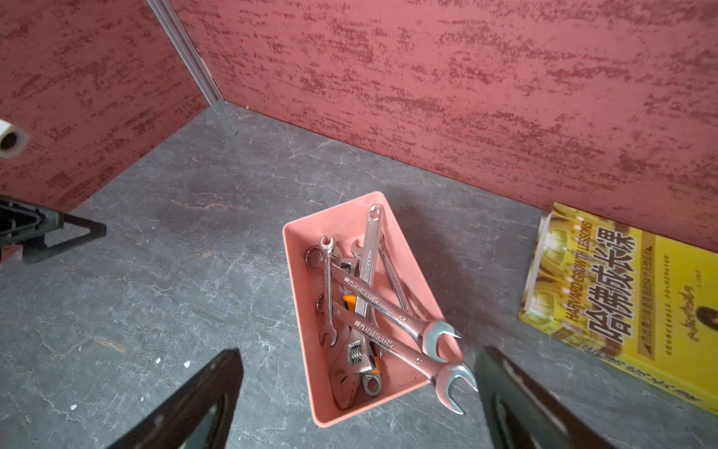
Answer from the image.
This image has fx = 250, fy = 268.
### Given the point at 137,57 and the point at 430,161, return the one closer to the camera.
The point at 430,161

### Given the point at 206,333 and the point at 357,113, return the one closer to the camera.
The point at 206,333

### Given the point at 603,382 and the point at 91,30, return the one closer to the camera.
The point at 603,382

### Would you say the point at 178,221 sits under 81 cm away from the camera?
Yes

